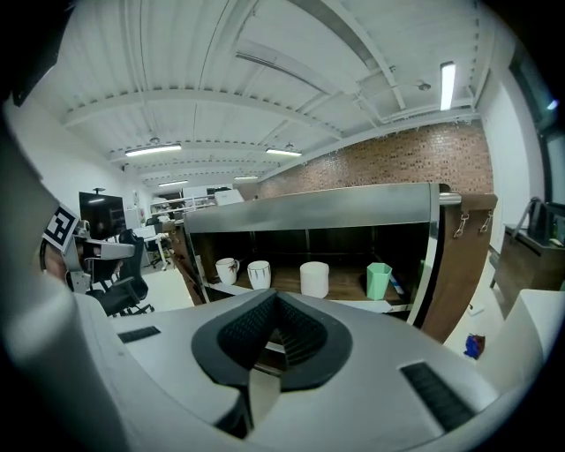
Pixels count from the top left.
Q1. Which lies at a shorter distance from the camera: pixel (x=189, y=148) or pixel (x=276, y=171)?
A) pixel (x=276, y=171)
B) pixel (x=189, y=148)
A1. B

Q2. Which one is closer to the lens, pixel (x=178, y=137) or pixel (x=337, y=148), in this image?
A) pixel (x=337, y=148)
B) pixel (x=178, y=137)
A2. B

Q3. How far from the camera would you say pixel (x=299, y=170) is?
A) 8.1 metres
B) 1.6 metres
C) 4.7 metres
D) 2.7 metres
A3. C

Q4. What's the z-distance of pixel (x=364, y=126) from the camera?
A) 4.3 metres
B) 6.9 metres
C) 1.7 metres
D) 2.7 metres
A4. D

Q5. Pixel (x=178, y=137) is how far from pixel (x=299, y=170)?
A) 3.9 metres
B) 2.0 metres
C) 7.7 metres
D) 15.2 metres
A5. A

